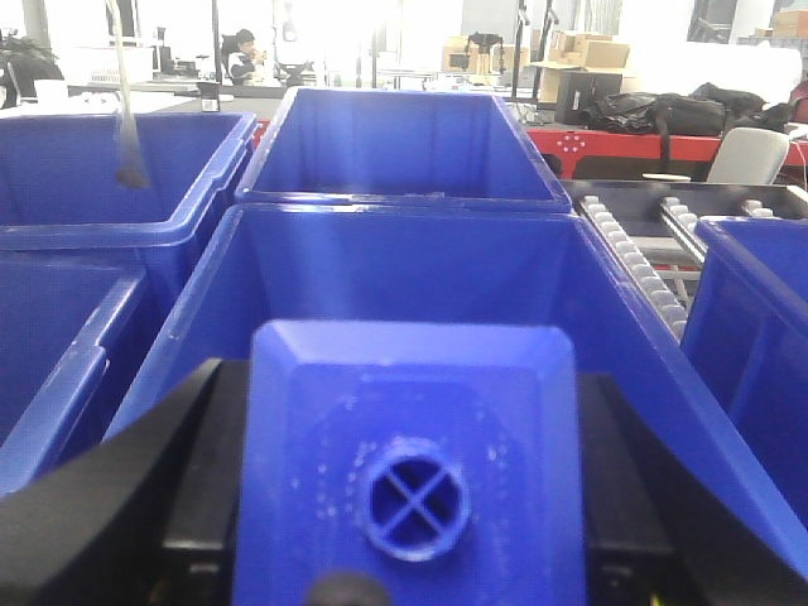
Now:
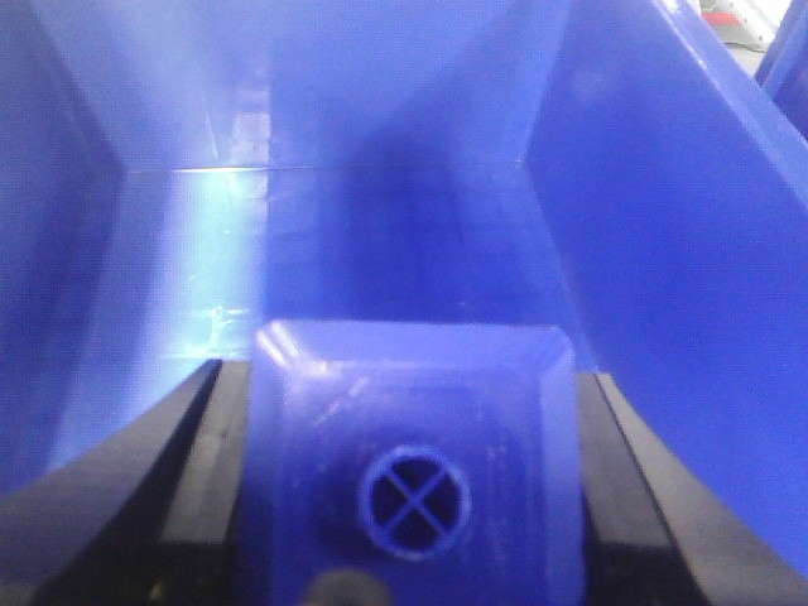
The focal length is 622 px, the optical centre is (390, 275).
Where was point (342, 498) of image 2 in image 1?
moved
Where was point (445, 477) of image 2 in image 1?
moved
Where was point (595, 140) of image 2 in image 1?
[577, 342]
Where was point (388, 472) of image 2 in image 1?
moved
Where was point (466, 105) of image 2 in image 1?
[499, 319]
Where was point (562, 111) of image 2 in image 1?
[560, 325]
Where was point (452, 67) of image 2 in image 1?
[490, 296]
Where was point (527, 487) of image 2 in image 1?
moved
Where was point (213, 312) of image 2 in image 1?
hidden
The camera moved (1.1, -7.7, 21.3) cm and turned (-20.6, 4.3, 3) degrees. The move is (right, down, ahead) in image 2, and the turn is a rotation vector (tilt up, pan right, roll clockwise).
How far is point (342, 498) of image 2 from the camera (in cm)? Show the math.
Same point in image 1: it moved, so can't triangulate
Estimated depth ≈ 7.5 cm
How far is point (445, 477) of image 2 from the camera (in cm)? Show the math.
Same point in image 1: it moved, so can't triangulate
Estimated depth ≈ 7.5 cm
